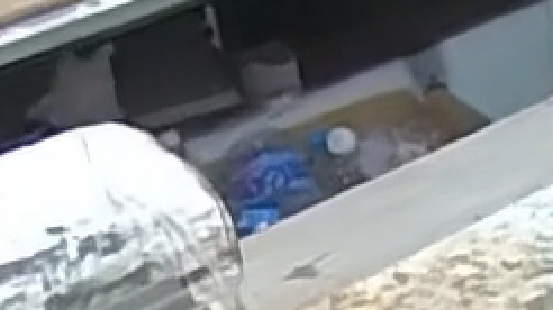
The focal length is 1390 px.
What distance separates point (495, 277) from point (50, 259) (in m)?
0.25

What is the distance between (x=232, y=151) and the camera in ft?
6.12

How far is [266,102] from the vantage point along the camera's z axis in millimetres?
2009

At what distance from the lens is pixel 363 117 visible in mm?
2010

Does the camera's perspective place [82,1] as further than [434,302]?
Yes

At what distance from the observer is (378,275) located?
0.80 metres

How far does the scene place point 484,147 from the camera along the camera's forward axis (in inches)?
35.45

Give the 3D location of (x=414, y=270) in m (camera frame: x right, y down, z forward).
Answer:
(0.079, 0.066, 0.795)

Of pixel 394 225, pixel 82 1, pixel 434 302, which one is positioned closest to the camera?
pixel 434 302

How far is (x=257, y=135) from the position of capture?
1.86m

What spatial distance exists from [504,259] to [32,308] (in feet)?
0.88

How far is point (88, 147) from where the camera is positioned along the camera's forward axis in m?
0.80

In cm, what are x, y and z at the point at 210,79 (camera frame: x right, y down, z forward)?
(-9.4, -10.7, 199.1)

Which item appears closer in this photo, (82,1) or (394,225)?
(394,225)

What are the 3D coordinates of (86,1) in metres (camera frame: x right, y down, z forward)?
(-0.193, -0.156, 1.434)

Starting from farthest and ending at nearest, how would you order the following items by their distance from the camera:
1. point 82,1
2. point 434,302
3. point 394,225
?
1. point 82,1
2. point 394,225
3. point 434,302

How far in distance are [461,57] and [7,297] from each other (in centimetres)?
136.1

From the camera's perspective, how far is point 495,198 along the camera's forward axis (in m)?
0.86

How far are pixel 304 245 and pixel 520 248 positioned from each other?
14.0 centimetres

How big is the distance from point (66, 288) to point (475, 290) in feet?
0.73

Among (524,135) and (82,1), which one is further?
(82,1)

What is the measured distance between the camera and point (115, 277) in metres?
0.72

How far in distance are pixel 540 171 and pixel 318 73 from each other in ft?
3.75
